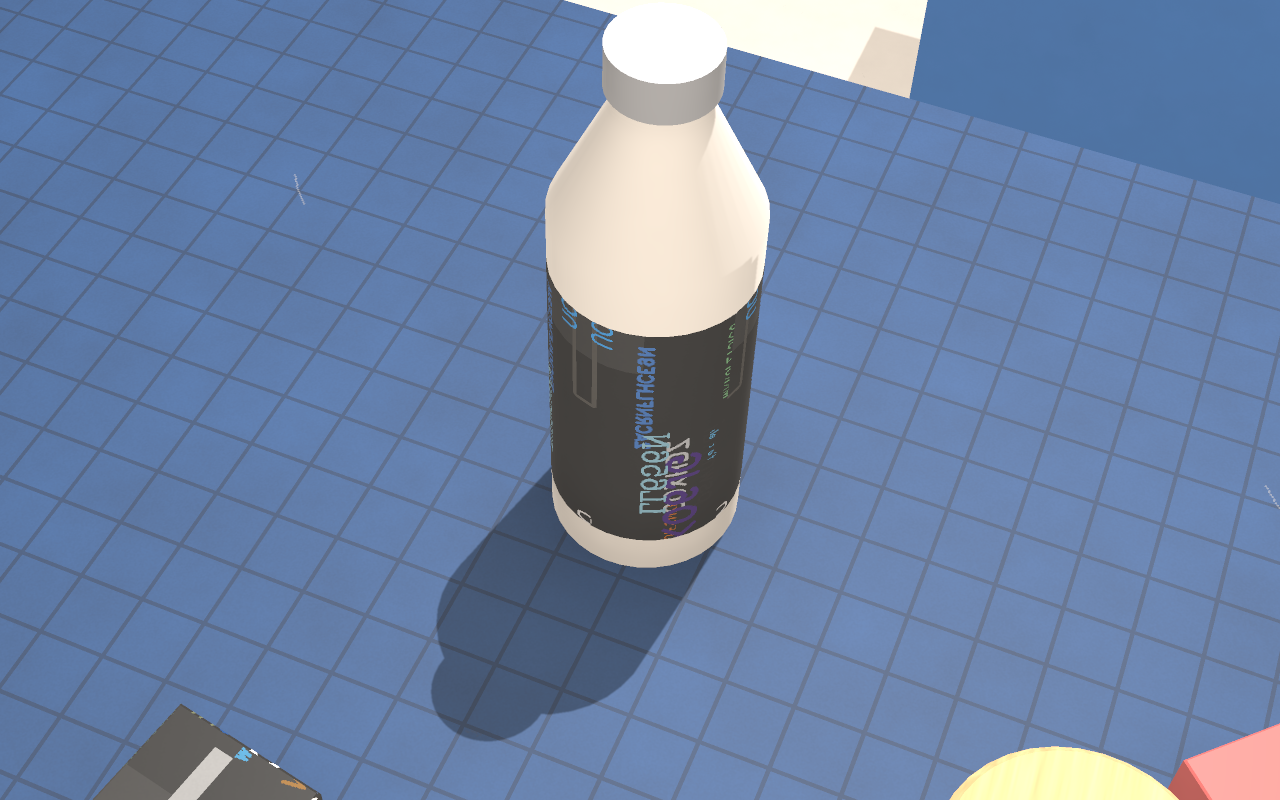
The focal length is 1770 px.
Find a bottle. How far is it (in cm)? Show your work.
Location: (653, 298)
Edges: (547, 285), (762, 285)
Span in pixels = 762 - 547 = 215 px
True span: about 5.7 cm
Distance from the camera = focal length * true span / span in pixels = 1770 * 5.7 / 215 = 46.9 cm
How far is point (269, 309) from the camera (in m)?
0.611
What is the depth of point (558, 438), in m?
0.525
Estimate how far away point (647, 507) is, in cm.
52.3
